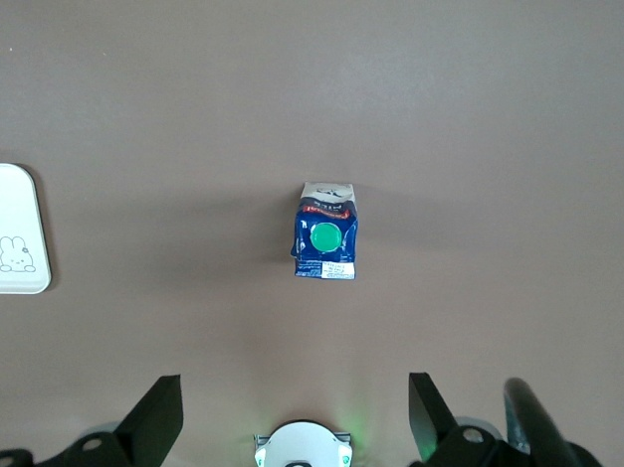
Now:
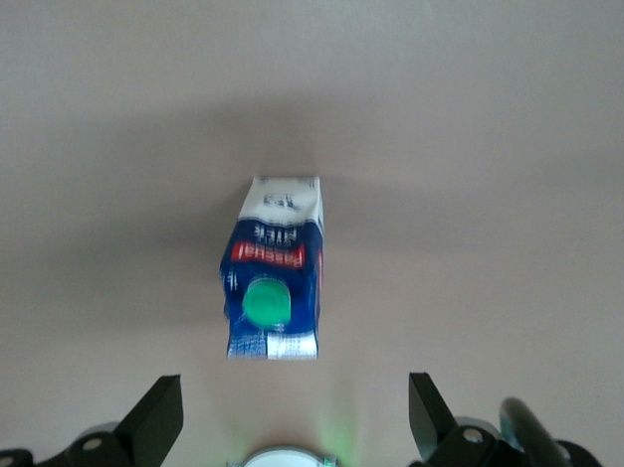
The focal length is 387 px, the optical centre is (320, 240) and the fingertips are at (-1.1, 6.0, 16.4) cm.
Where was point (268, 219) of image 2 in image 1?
[321, 199]
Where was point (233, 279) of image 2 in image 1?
[303, 222]
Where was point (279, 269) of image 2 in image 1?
[333, 219]
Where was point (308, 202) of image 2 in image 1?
[346, 194]
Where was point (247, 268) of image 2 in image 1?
[312, 217]
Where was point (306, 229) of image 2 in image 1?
[347, 203]
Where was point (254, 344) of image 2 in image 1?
[313, 268]
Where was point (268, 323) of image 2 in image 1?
[326, 249]
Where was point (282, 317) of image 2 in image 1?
[335, 244]
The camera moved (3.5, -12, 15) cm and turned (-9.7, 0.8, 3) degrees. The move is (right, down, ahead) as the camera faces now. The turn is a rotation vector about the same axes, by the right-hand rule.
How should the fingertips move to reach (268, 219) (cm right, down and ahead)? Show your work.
Same point in image 1: (321, 199)
Lens distortion: small
Corrected for the turn = (321, 199) rotated by (9.7, -0.8, -3) degrees = (312, 131)
Shift in y = 131 - 219 = -88 px
Pixels from centre = 131 - 240 = -109 px
Depth = (focal length · move down - pixels from centre · move ahead) / shift = (387 · (-12) - (-109) · 15) / (-88) = (-4644 - (-1635)) / (-88) = -3009 / (-88) = 34.2 cm
Right of the camera = (x - centre x) · depth / focal length = (268 - 320) · 34.2 / 387 = -4.6 cm
Down from the camera = (y - centre y) · depth / focal length = (219 - 240) · 34.2 / 387 = -1.9 cm
From the fingertips = (right, down, depth) - fingertips = (-4.6, -1.9, 34.2) - (-1.1, 6.0, 16.4) = (-3.5, -7.9, 17.8) cm
Between the fingers? no
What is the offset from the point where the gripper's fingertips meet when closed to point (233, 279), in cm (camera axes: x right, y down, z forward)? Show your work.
Same point in image 1: (303, 222)
Lens distortion: small
Corrected for the turn = (303, 222) rotated by (9.7, -0.8, -3) degrees = (294, 156)
Shift in y = 156 - 279 = -123 px
Pixels from centre = 156 - 240 = -84 px
Depth = (focal length · move down - pixels from centre · move ahead) / shift = (387 · (-12) - (-84) · 15) / (-123) = (-4644 - (-1260)) / (-123) = -3384 / (-123) = 27.5 cm
Right of the camera = (x - centre x) · depth / focal length = (233 - 320) · 27.5 / 387 = -6.2 cm
Down from the camera = (y - centre y) · depth / focal length = (279 - 240) · 27.5 / 387 = 2.8 cm
From the fingertips = (right, down, depth) - fingertips = (-6.2, 2.8, 27.5) - (-1.1, 6.0, 16.4) = (-5.1, -3.2, 11.1) cm
Between the fingers? no
